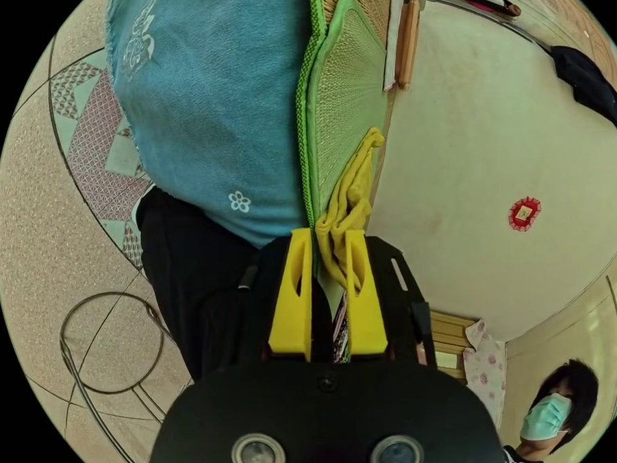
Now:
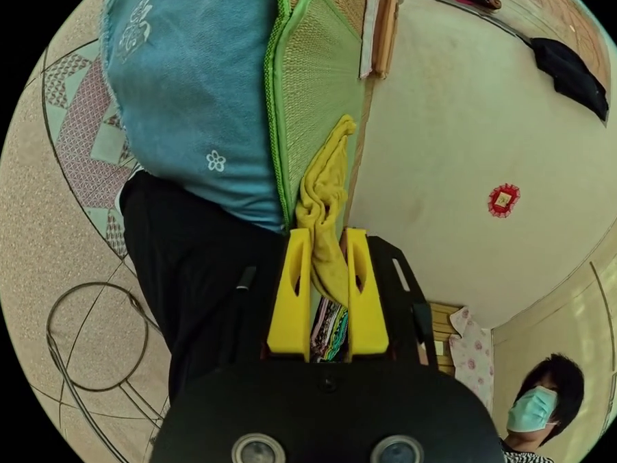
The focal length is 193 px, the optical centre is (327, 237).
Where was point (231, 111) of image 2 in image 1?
[256, 151]
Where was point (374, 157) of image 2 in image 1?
[395, 169]
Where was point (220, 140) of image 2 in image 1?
[244, 181]
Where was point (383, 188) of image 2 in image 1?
[402, 200]
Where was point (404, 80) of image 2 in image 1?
[425, 90]
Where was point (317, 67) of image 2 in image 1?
[348, 89]
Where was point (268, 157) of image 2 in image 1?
[298, 201]
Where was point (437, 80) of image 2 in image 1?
[459, 90]
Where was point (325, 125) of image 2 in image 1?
[353, 149]
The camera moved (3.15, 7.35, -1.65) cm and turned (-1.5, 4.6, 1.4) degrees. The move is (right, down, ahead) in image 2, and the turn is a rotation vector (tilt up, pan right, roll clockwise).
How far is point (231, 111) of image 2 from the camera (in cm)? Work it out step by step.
Match in image 1: (256, 151)
Lens distortion: too large to triangulate
Depth: about 23.3 cm
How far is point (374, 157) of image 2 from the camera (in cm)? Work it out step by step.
Match in image 1: (395, 169)
Lens distortion: small
With the camera's turn undone = (395, 169) rotated by (1.5, -4.6, -1.4) degrees = (377, 164)
Parallax in y = 164 - 157 = 7 px, too small to triangulate
Depth: about 196.4 cm
